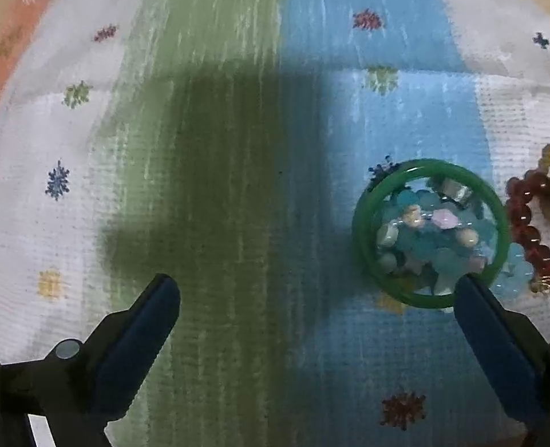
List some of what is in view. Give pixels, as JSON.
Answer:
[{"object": "green bangle", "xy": [429, 233]}]

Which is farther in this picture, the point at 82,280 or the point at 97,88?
the point at 97,88

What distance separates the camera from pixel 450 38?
0.19 metres

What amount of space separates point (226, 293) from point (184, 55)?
14.4cm

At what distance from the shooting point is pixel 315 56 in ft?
0.62

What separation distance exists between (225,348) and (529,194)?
0.17 m

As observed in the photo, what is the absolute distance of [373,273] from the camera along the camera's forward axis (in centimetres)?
15.4

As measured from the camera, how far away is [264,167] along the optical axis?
17.4 centimetres

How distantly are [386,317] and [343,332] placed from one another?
2.1 cm

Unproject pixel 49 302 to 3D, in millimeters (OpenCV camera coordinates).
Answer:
(-124, 46, 161)

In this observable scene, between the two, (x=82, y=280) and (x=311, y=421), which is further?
(x=82, y=280)

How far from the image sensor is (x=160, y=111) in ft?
0.60

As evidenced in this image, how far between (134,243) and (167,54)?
0.388 ft

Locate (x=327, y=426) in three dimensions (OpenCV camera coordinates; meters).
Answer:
(0.021, 0.094, 0.141)

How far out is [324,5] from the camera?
20.0 cm

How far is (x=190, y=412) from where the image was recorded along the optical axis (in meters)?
0.14

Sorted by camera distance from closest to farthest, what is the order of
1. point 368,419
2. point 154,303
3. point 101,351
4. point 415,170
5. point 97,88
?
point 101,351 → point 154,303 → point 368,419 → point 415,170 → point 97,88

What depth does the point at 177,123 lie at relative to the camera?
182 millimetres
